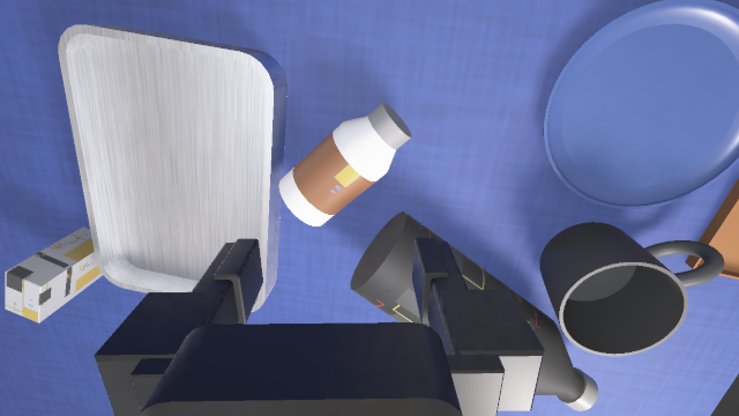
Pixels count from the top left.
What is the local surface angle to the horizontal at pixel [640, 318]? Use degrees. 88°.
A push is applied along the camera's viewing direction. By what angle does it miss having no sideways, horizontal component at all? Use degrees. 25°.
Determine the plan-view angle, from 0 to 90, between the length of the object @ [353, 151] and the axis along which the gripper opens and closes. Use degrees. 42°.
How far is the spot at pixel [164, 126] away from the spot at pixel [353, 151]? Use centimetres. 16.1 cm.
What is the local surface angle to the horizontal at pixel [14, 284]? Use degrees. 0°.
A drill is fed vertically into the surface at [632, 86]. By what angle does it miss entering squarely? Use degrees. 0°.
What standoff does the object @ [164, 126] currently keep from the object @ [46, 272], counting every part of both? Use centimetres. 0.6 cm.
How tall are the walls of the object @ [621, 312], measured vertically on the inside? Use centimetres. 5.5 cm.
